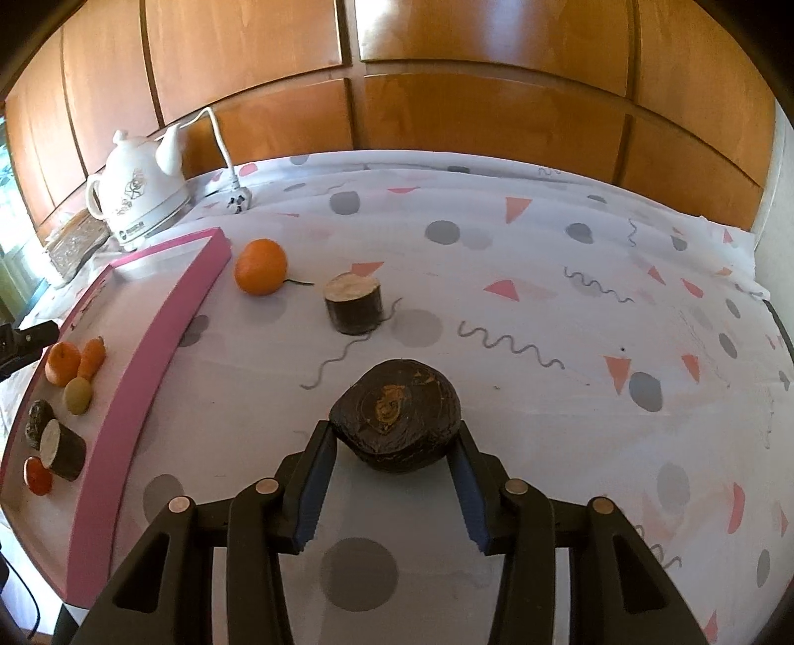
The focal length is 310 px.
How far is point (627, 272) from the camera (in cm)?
21.1
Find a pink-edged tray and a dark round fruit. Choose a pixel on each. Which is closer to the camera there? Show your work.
Pink-edged tray: at (142, 303), depth ≈ 21.5 cm
Dark round fruit: at (398, 417), depth ≈ 10.6 cm
Comparison: 10.6 < 21.5
Closer to the camera: dark round fruit
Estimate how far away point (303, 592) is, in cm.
8.8
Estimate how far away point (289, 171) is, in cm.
36.9
